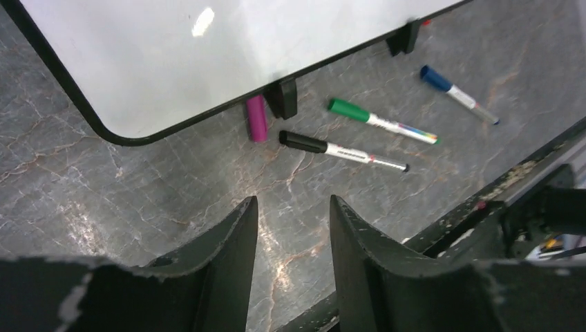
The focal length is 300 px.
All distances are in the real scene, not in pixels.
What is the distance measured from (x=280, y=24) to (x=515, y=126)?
382 mm

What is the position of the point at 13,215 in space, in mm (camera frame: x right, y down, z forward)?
(-163, 27, 170)

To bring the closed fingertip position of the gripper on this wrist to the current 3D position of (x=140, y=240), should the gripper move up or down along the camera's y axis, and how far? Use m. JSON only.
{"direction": "down", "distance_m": 0.031}

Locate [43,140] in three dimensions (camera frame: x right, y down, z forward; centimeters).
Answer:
(-15.2, -1.6, 17.7)

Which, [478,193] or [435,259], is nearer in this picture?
[435,259]

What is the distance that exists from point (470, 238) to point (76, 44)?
0.399m

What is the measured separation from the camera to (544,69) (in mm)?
449

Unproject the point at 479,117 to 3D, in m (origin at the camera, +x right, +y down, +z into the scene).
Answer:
(0.226, -0.062, 0.371)

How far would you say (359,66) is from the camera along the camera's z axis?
0.939ft

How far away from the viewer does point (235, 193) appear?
0.229 m

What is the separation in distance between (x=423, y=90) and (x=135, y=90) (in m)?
0.283

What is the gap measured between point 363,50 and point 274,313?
0.251m

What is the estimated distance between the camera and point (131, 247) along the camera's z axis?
19.7 centimetres

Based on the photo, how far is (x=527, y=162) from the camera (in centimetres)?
42.2

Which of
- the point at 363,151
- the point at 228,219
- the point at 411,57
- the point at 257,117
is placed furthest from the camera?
the point at 411,57

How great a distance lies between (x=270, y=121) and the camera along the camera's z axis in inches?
9.58

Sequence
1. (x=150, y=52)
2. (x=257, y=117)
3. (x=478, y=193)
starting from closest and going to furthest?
1. (x=150, y=52)
2. (x=257, y=117)
3. (x=478, y=193)

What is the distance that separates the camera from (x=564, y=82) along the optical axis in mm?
476

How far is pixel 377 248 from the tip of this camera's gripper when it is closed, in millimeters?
68

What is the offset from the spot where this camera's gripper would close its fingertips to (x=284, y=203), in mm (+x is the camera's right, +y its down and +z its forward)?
(-9, 12, 98)

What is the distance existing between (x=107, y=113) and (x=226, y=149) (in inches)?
3.43

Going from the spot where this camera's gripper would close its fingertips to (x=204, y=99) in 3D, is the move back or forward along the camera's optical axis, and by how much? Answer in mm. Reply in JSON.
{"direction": "forward", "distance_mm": 37}

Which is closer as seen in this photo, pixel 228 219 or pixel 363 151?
pixel 228 219

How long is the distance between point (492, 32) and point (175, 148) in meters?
0.418

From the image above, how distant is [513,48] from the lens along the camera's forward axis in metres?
0.411

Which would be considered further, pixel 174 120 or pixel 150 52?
pixel 174 120

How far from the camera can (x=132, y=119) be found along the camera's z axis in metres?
0.163
